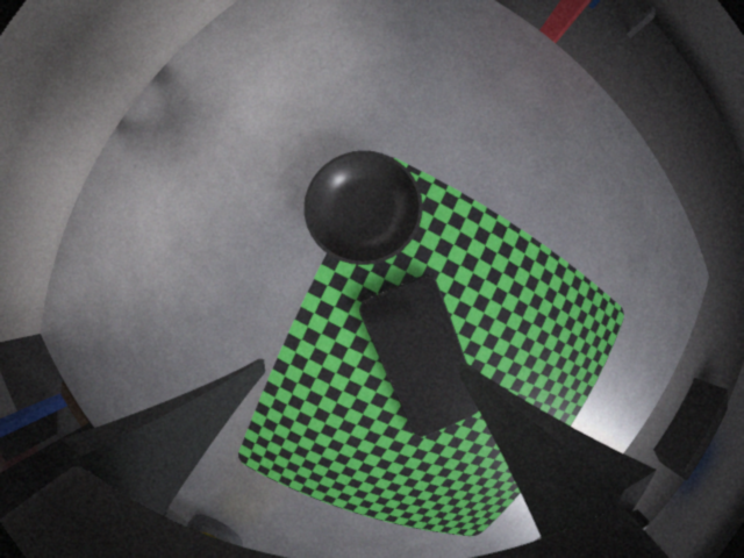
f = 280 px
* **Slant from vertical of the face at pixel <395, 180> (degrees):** 40 degrees
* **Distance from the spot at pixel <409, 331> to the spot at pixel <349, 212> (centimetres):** 11.3 cm
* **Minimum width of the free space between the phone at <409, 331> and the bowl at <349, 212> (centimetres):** 2.9 cm
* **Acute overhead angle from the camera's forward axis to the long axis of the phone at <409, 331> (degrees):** 26 degrees
